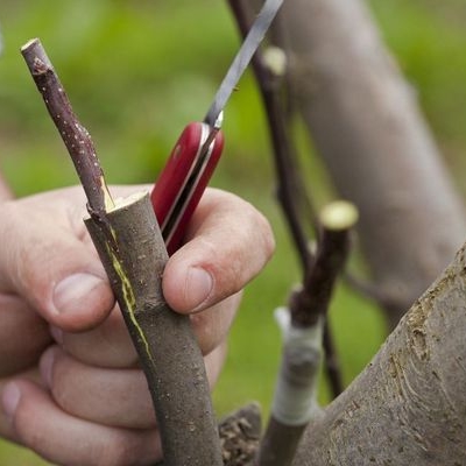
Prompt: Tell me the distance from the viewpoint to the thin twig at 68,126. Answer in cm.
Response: about 62.9 centimetres

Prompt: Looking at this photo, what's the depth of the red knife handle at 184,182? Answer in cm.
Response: about 72.2 centimetres

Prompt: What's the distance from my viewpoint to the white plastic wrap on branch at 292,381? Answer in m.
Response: about 0.741 metres

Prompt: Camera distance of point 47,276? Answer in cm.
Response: about 77.7 centimetres

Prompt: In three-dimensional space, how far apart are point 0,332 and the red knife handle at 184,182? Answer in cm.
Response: about 21.0 centimetres

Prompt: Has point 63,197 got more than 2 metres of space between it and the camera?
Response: no

